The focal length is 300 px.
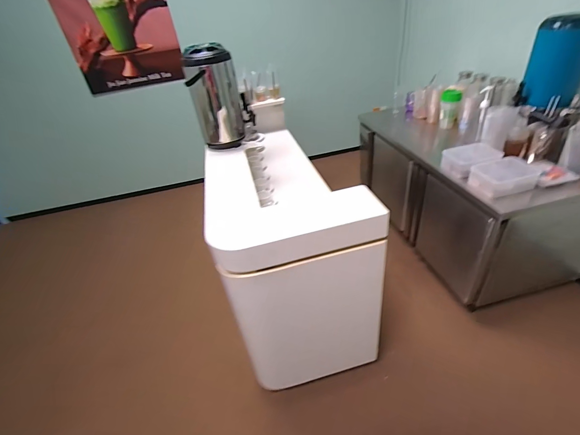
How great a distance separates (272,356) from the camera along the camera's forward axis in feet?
4.313

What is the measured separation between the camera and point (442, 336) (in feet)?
5.287

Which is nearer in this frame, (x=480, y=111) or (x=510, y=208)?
(x=510, y=208)

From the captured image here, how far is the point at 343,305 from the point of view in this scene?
1226mm

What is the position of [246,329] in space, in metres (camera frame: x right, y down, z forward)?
(-0.175, 0.455, 1.221)

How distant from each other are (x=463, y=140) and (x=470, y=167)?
0.605m

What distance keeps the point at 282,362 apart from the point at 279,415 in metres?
0.262

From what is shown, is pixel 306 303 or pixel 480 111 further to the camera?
pixel 480 111

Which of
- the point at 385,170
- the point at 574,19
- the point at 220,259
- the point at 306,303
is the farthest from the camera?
the point at 385,170

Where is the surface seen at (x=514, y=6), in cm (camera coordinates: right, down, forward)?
(127.1, -119.5, 170.8)

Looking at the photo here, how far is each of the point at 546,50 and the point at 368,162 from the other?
119.3cm

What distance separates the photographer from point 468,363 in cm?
153.3

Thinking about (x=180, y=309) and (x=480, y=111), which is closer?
(x=180, y=309)

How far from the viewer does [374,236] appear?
1024mm

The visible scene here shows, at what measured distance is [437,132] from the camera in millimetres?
2028

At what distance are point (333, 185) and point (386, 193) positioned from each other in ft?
1.371

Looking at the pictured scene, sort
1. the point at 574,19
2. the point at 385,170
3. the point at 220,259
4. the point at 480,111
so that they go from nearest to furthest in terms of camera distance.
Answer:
the point at 220,259
the point at 574,19
the point at 480,111
the point at 385,170

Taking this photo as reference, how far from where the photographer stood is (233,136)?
5.300ft

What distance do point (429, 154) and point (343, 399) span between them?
1626 millimetres

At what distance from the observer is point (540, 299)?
5.854 ft

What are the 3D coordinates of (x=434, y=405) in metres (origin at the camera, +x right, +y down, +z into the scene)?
(0.556, 0.724, 1.164)

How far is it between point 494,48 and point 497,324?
1.664m

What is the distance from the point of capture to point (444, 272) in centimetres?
183.6
